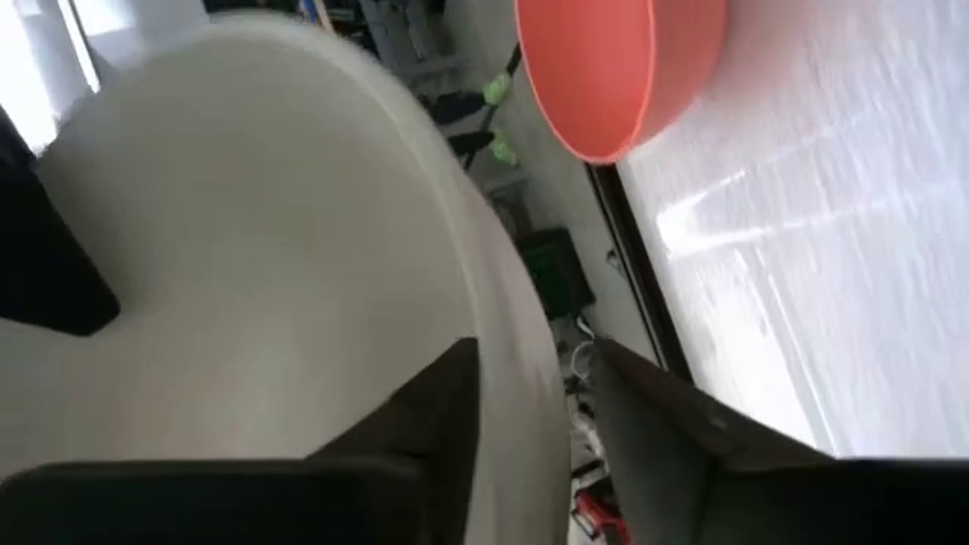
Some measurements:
Query: Give the up/down error between the gripper's forward axis and the red bowl seen at [621, 53], measured in the wrist camera view.
[A] 0.09 meters down
[B] 0.09 meters up
Result: [B] 0.09 meters up
Query: How far must the jaws travel forward to reach the level of the red bowl seen at [621, 53]?
[A] 0.55 meters
[B] 0.07 meters
[C] 0.14 meters
[D] 0.28 meters
Result: [D] 0.28 meters
Query: Should the hand be moved left or right to match up with the red bowl seen at [621, 53]?
[A] left
[B] right
Result: [B] right
